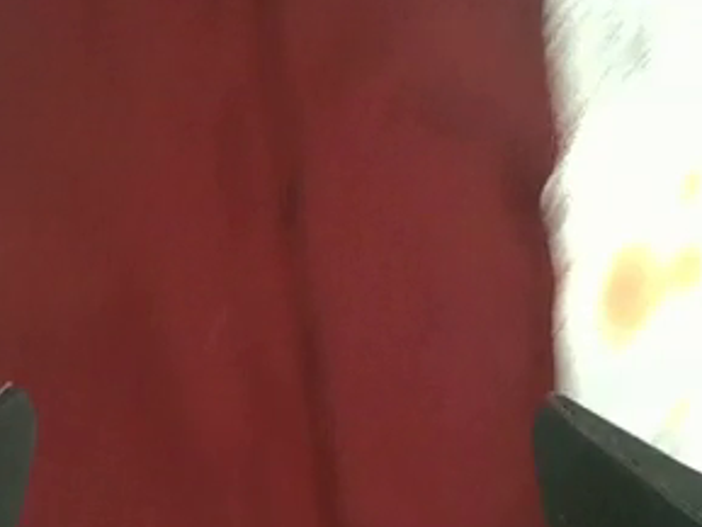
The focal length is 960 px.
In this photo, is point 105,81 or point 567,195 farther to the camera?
point 567,195

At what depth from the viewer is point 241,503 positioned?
30.2 cm

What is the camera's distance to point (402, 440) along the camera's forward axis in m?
0.342

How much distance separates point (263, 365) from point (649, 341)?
21.1cm

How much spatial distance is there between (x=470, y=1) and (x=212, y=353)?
0.481ft

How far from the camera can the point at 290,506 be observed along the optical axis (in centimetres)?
31.5

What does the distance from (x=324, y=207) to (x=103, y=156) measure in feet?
0.247

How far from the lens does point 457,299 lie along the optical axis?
34.4 cm

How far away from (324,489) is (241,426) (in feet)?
0.148

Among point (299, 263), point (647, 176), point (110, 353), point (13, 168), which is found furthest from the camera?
point (647, 176)

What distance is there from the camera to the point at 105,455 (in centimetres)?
26.8

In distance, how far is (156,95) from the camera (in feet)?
0.850

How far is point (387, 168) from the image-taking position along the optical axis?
313 millimetres

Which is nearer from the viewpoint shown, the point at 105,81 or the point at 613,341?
the point at 105,81

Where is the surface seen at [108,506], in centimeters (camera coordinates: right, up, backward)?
(-7.1, -7.1, -27.2)

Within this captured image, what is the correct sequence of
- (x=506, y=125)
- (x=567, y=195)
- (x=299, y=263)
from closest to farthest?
1. (x=299, y=263)
2. (x=506, y=125)
3. (x=567, y=195)

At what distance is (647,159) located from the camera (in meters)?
0.409

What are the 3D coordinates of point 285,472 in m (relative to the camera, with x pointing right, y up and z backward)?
(-0.022, -0.069, -0.311)

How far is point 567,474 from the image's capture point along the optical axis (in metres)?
0.132

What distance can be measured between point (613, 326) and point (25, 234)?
0.263 m

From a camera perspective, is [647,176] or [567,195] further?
[647,176]

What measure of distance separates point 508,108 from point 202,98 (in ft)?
0.412

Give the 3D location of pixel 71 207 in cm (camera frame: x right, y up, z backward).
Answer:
(-7.4, 1.5, -24.9)
